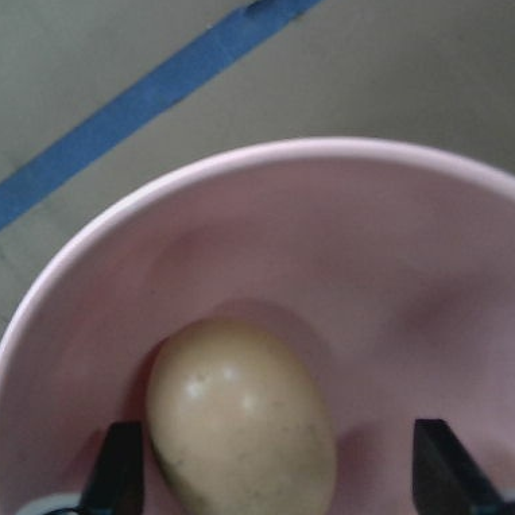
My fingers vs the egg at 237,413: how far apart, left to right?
1.0 centimeters left
